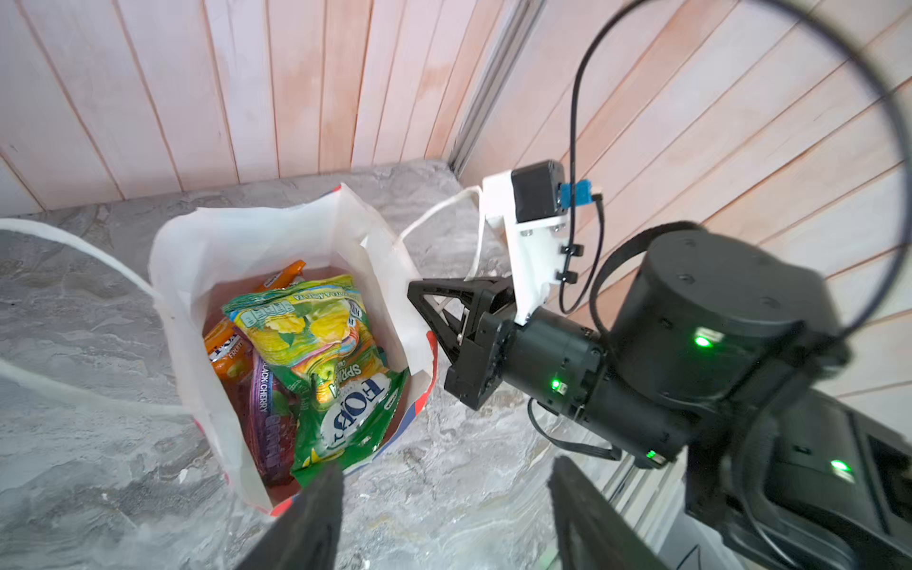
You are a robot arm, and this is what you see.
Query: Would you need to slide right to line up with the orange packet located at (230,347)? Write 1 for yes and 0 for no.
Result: 0
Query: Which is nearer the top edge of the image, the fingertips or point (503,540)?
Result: The fingertips are closer to the top edge than point (503,540).
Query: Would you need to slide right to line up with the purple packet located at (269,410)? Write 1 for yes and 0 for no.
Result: 0
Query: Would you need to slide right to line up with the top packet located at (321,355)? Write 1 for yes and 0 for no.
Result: 0
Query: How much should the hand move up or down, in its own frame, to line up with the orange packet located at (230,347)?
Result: Move 6.8 cm down.
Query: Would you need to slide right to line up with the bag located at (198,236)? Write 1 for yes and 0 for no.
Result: 0
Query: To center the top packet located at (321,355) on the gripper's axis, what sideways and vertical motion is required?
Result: It's 9.9 cm left and 7.0 cm down in the gripper's frame.
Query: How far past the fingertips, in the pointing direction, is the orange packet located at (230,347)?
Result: Looks like 15.9 cm.
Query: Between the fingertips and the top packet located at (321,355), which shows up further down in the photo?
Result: The fingertips are further down in the photo.
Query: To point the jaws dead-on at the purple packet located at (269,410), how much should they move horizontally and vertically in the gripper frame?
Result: You'd move 14.1 cm left and 10.6 cm down.
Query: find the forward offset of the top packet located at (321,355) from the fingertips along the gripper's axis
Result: About 15.0 cm, forward only.
